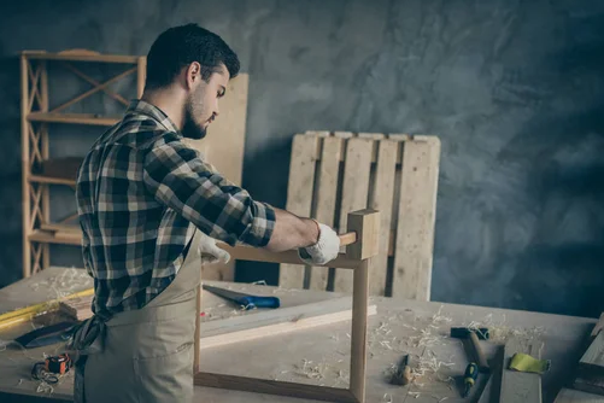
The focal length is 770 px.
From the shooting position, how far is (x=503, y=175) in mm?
5561

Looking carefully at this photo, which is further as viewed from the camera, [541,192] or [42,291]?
[541,192]

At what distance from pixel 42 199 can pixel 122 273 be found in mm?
4384

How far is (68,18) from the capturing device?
20.2ft

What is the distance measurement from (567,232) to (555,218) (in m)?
0.12

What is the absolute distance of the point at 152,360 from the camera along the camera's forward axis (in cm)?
231

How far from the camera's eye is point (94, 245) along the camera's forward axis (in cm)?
228

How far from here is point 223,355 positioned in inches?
118

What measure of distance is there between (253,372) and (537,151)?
338 centimetres

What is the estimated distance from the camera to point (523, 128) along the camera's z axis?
548cm

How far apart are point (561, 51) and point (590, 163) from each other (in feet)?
2.64

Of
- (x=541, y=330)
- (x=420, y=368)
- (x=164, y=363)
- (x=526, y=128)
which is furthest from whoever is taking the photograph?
(x=526, y=128)

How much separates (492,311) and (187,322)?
1.78 meters

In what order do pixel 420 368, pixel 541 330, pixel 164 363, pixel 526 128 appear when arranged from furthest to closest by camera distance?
1. pixel 526 128
2. pixel 541 330
3. pixel 420 368
4. pixel 164 363

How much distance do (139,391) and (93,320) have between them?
28 cm

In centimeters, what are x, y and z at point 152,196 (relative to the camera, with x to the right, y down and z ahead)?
(-43, -2, 219)

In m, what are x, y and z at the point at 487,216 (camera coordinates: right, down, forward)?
(1.35, 0.11, 5.62)

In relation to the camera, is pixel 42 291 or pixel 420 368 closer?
pixel 420 368

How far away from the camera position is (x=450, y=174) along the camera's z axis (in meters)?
5.65

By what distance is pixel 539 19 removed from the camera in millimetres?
5375

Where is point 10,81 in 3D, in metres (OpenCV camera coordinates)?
(-2.43, -1.00, 6.32)

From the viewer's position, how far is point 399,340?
321 centimetres

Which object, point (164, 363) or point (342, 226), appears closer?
point (164, 363)
